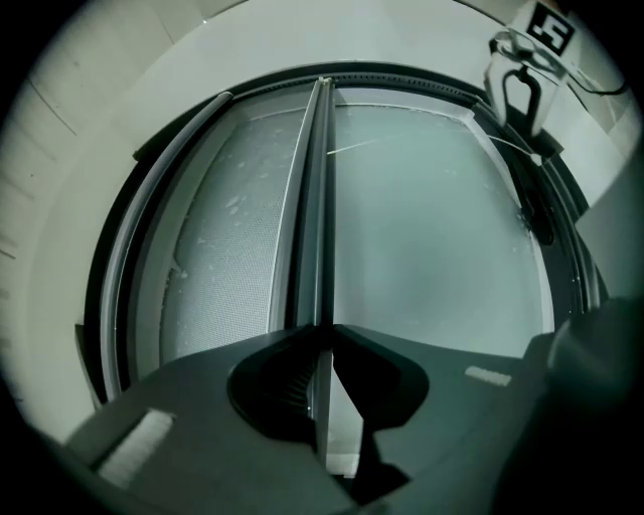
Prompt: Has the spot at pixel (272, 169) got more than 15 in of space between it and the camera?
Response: no

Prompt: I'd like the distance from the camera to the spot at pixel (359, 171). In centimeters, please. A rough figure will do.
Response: 24 cm

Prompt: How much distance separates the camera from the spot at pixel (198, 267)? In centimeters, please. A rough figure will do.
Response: 21 cm

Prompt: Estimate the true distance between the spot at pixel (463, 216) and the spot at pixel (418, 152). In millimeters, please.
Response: 164 mm

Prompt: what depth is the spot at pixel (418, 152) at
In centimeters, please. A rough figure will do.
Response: 25 cm

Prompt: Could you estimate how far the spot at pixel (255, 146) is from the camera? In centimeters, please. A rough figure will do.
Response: 30 cm

